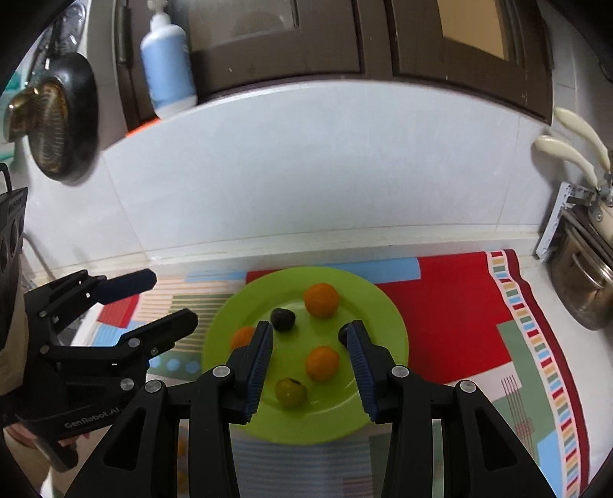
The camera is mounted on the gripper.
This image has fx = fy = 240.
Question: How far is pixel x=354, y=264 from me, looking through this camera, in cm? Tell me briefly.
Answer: Close to 31.7 cm.

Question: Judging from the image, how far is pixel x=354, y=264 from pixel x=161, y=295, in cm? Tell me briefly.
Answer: Best guess: 30.3 cm.

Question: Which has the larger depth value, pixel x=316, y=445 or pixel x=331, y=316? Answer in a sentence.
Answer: Pixel x=331, y=316 sits farther back.

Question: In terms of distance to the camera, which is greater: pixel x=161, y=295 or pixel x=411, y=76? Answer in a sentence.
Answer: I'd go with pixel x=161, y=295.

